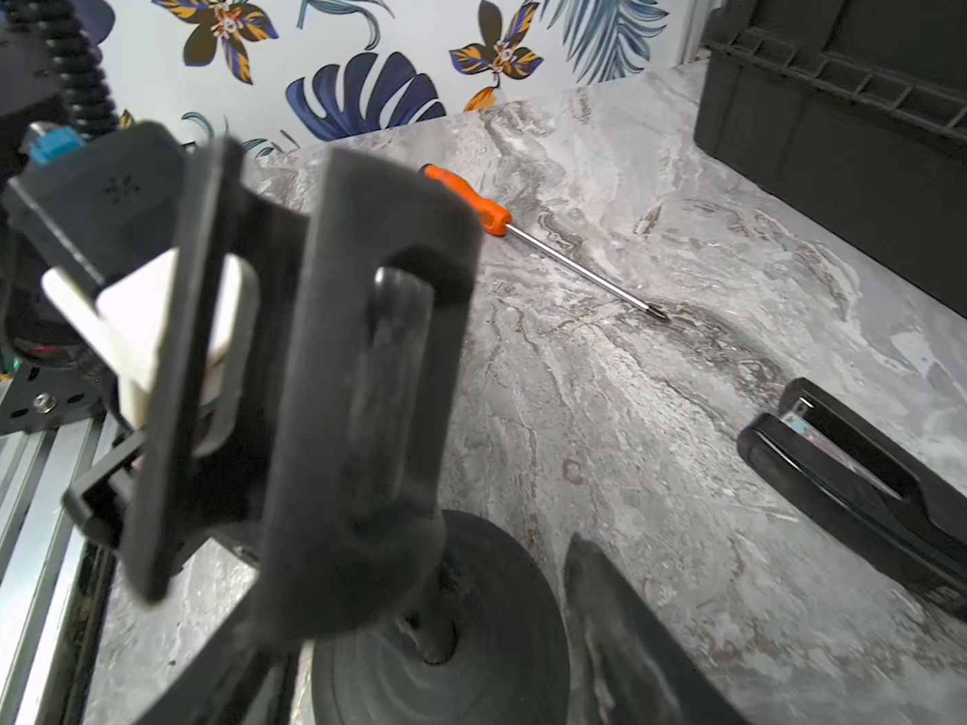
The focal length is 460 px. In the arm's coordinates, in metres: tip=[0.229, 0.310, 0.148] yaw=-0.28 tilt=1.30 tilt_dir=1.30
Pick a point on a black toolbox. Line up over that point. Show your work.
Black toolbox: pixel (909, 95)
Where the gripper would land: (460, 705)
Error right in the picture ≈ 0.298 m
Error up in the picture ≈ 0.267 m
Picture right, in the arm's axes = (cos(yaw), sin(yaw)) = (cos(-0.28), sin(-0.28)) = (0.961, -0.276)
Picture up, in the arm's axes = (-sin(yaw), cos(yaw)) = (0.276, 0.961)
Move = error right × picture right + error up × picture up = 0.298 × (0.961, -0.276) + 0.267 × (0.276, 0.961) = (0.360, 0.174) m
Target = tip + move = (0.229, 0.310) + (0.360, 0.174) = (0.589, 0.484) m
Distance to move = √(0.360² + 0.174²) = 0.400 m
Lined up before moving (within 0.02 m)? 0.400 ≥ 0.02, so no
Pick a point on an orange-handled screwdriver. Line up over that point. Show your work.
Orange-handled screwdriver: pixel (608, 286)
Where the gripper would land: (460, 705)
Error right in the picture ≈ 0.120 m
Error up in the picture ≈ 0.237 m
Picture right, in the arm's axes = (cos(yaw), sin(yaw)) = (cos(-0.28), sin(-0.28)) = (0.961, -0.276)
Picture up, in the arm's axes = (-sin(yaw), cos(yaw)) = (0.276, 0.961)
Move = error right × picture right + error up × picture up = 0.120 × (0.961, -0.276) + 0.237 × (0.276, 0.961) = (0.181, 0.195) m
Target = tip + move = (0.229, 0.310) + (0.181, 0.195) = (0.410, 0.505) m
Distance to move = √(0.181² + 0.195²) = 0.266 m
Lined up before moving (within 0.02 m)? 0.266 ≥ 0.02, so no
